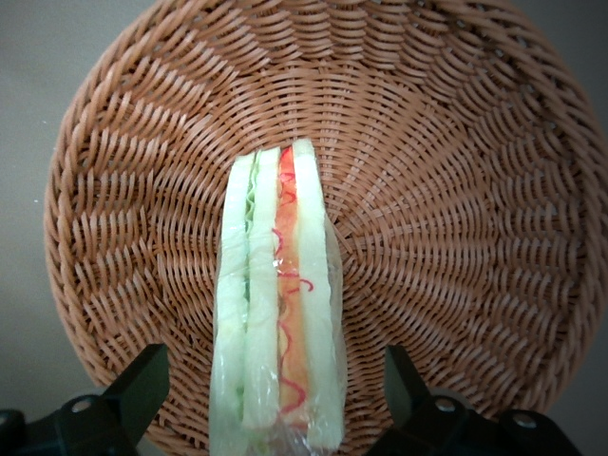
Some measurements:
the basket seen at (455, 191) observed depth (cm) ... 21.9
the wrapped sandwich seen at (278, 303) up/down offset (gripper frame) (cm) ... 2.6 up
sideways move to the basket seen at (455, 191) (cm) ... 10.1 to the right
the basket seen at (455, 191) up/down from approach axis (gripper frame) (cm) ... 6.7 up
